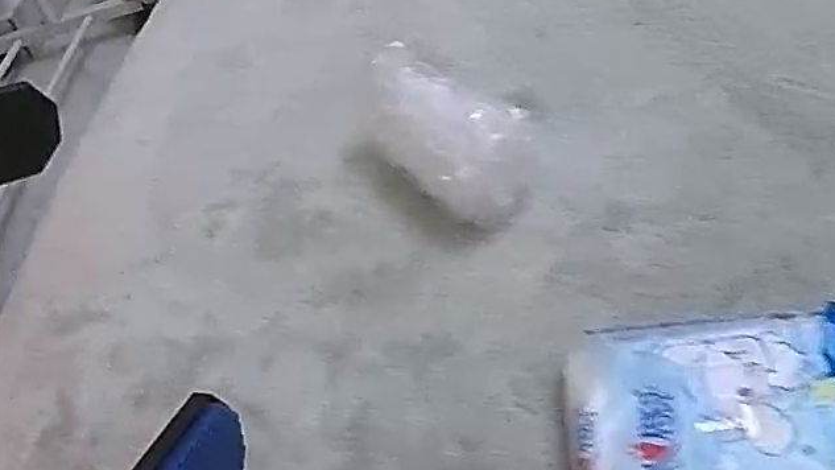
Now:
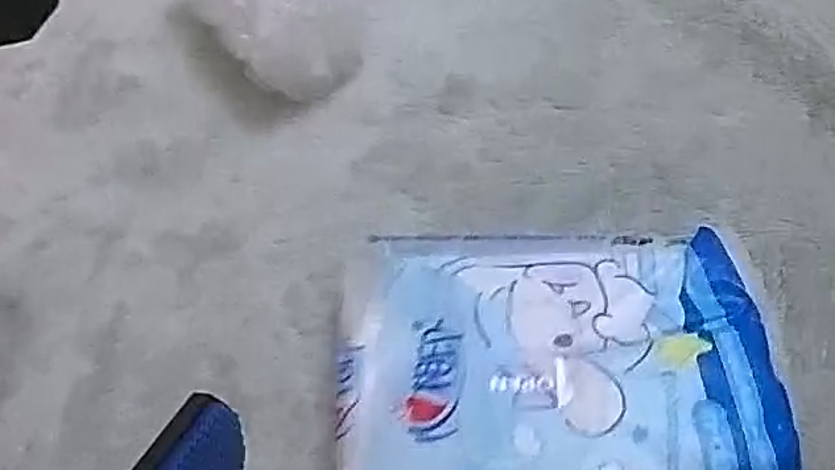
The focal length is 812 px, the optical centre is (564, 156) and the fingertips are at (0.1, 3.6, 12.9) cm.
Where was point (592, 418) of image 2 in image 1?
[774, 443]
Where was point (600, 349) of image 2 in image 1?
[772, 395]
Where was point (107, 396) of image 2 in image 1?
out of view
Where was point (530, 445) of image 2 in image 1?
[733, 466]
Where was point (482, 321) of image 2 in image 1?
[685, 384]
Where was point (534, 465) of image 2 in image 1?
out of view
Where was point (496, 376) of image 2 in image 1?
[701, 421]
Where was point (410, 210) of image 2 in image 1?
[604, 309]
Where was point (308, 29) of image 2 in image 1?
[499, 172]
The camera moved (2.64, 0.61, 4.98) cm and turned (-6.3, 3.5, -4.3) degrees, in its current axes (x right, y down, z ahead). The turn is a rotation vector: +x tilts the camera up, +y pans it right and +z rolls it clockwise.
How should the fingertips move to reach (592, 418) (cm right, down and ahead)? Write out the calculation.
In image 1: (774, 443)
Lens distortion: too large to triangulate
Estimated depth ≈ 11.9 cm
Right of the camera ≈ 0.4 cm
Down from the camera ≈ 4.0 cm
Offset = (right, down, depth) - fingertips = (0.4, 4.0, 11.9) - (0.1, 3.6, 12.9) = (0.3, 0.4, -1.0) cm
Between the fingers? yes
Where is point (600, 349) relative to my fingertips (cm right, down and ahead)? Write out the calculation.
In image 1: (772, 395)
Lens distortion: too large to triangulate
Estimated depth ≈ 12.7 cm
Right of the camera = (x - centre x) × depth / focal length = (600 - 564) × 12.7 / 812 = 0.6 cm
Down from the camera = (y - centre y) × depth / focal length = (349 - 156) × 12.7 / 812 = 3.0 cm
Offset = (right, down, depth) - fingertips = (0.6, 3.0, 12.7) - (0.1, 3.6, 12.9) = (0.5, -0.6, -0.2) cm
Between the fingers? yes
